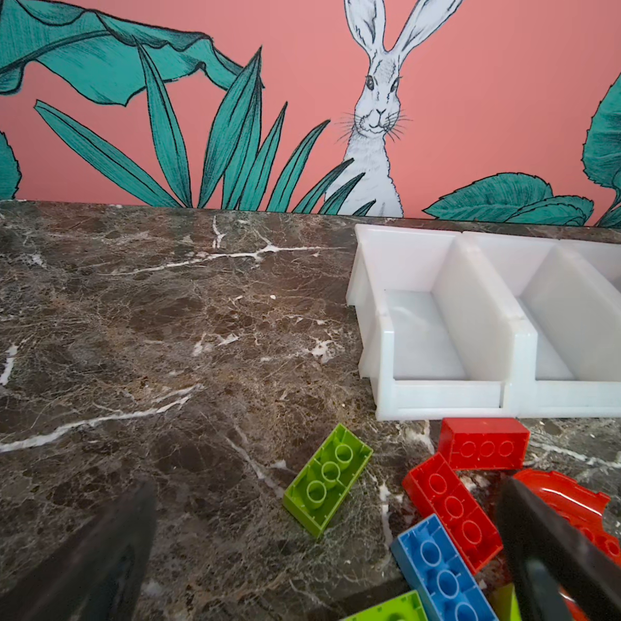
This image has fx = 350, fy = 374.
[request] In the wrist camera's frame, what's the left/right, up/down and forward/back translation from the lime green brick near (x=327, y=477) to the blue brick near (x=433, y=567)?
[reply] right 6.6 cm / down 3.7 cm / back 3.3 cm
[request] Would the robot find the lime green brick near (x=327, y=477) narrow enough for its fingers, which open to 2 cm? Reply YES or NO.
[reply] NO
